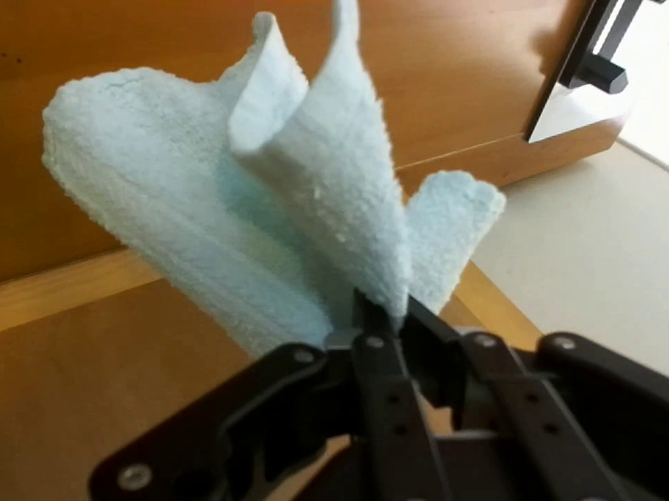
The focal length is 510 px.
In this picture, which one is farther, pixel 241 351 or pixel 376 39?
pixel 376 39

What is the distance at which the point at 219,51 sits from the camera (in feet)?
1.154

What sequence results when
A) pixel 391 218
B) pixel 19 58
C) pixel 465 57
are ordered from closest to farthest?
pixel 391 218 → pixel 19 58 → pixel 465 57

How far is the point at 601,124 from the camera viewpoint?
71.6 centimetres

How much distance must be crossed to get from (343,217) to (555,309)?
1.520ft

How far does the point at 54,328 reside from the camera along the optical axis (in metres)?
0.342

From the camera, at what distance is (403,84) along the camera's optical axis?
477mm

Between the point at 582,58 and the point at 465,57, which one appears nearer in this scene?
the point at 465,57

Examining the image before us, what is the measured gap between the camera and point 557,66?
59.2 cm

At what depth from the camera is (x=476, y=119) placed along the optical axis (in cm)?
57.3

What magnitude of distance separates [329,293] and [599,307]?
1.581 feet

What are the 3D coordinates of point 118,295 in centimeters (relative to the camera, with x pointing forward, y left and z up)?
(37.1, 16.2, -3.4)

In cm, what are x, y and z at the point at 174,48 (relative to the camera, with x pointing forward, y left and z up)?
(33.1, 10.6, 13.4)

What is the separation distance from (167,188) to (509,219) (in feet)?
1.806

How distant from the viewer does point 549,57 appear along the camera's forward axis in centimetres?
57.2

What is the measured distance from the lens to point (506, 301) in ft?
1.475

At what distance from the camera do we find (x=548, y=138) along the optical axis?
0.673 metres

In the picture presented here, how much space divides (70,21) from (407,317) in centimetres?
26.3

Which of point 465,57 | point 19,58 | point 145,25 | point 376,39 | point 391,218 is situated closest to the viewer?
point 391,218

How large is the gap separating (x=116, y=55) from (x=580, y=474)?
32.9 centimetres

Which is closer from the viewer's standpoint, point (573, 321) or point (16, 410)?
point (16, 410)

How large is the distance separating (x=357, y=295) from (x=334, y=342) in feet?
0.085

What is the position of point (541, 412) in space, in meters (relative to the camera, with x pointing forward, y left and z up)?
(0.096, -0.037, -0.030)
